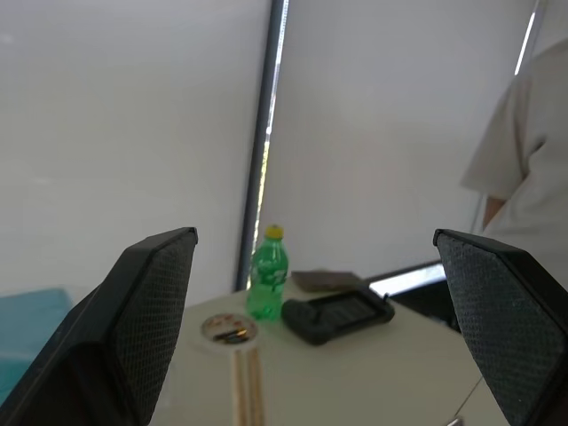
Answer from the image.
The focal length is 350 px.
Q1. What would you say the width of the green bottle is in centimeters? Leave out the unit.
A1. 6.2

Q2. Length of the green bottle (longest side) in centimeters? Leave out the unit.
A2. 16.3

